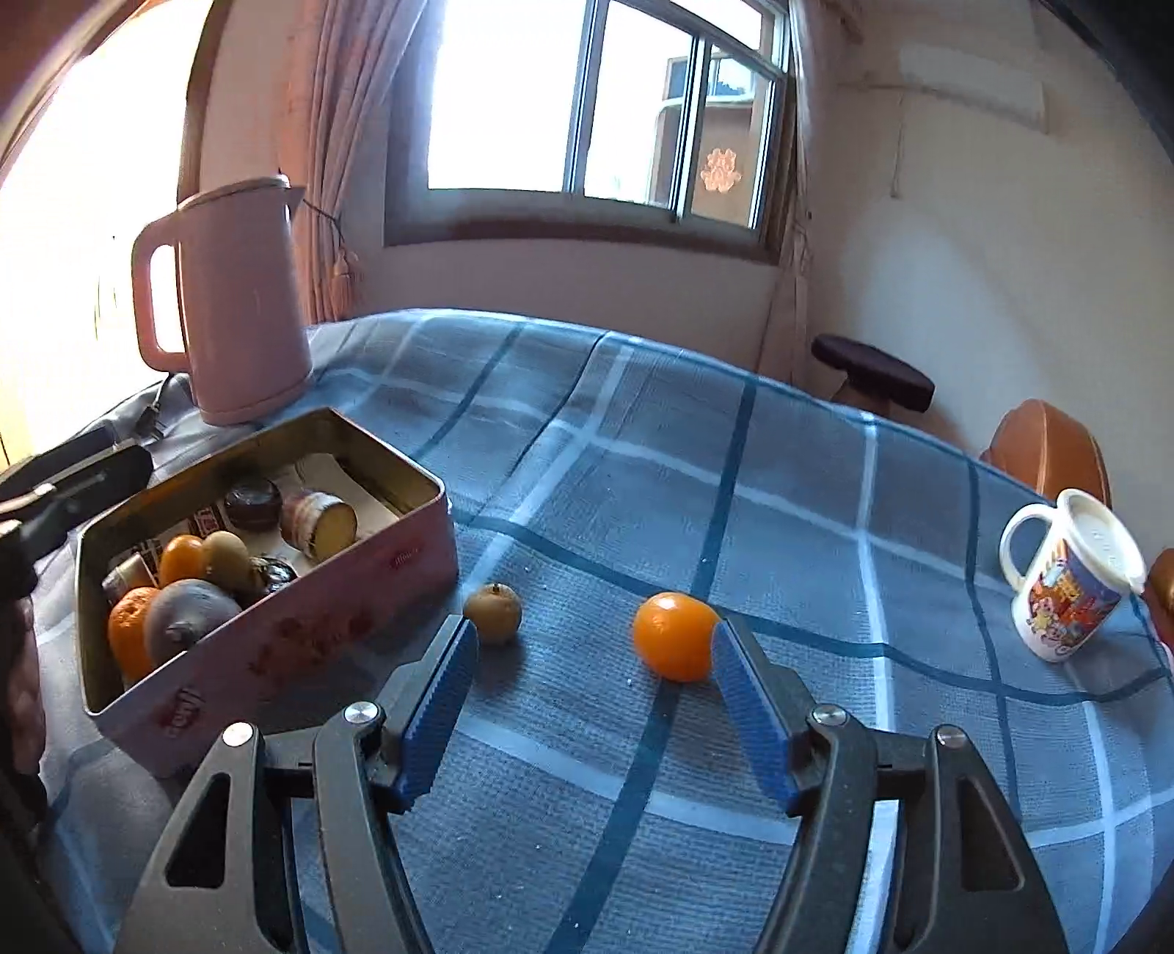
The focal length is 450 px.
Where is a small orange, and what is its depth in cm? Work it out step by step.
Location: (674, 624)
Edge pixels: (666, 678), (680, 593)
Size in the image = √((680 − 666)² + (678 − 593)²) = 86 px
Actual size ≈ 3.5 cm
Distance = focal length × actual size ÷ size in the image = 450 × 3.5 ÷ 86 = 18.3 cm
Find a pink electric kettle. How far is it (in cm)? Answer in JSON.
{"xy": [246, 356], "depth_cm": 30.4}
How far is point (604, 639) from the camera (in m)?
0.19
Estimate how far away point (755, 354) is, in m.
2.15
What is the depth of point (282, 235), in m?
0.28
